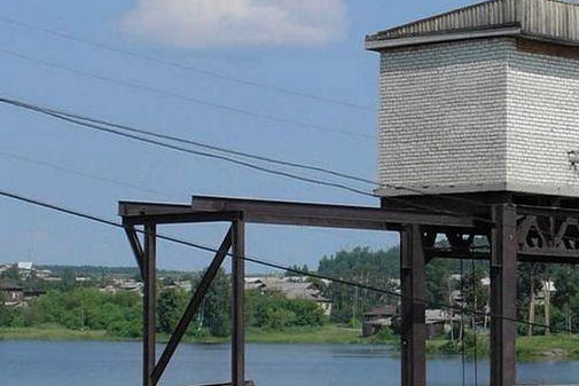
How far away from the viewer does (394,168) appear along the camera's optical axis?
146ft

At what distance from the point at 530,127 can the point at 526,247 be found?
2956 millimetres

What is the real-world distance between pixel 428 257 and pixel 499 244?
86.2 inches

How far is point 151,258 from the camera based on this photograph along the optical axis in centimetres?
3923

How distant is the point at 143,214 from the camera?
38959mm

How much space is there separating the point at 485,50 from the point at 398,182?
4.06 m

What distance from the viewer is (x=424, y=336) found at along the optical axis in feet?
140

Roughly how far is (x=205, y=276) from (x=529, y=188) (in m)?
8.56

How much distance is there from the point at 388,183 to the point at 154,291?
709cm

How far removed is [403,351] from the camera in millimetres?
43869

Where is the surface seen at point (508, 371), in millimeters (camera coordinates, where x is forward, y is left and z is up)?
(42427, -5140, -4196)

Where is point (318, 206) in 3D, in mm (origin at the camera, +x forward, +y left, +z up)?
(39856, -633, -303)

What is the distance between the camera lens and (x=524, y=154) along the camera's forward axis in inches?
1679

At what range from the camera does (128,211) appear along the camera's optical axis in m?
39.0

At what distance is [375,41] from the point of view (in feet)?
146

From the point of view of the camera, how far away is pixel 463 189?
42.9 metres

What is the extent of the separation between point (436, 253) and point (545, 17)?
628 cm

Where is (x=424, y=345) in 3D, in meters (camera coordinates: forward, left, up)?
(42.17, -3.16, -3.55)
